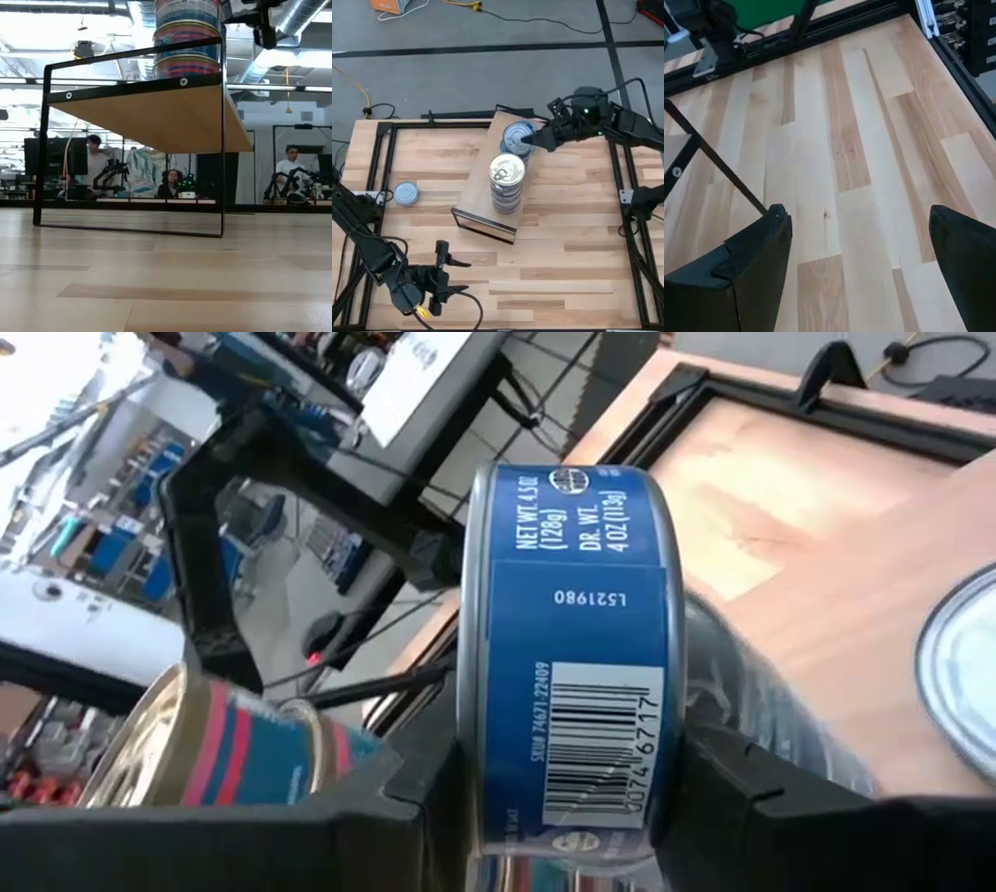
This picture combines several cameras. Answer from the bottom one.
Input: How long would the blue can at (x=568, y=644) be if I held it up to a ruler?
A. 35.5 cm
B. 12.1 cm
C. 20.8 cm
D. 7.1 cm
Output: D
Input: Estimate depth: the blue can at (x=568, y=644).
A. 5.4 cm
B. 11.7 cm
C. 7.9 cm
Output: C
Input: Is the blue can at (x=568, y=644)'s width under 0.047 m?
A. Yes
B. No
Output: A
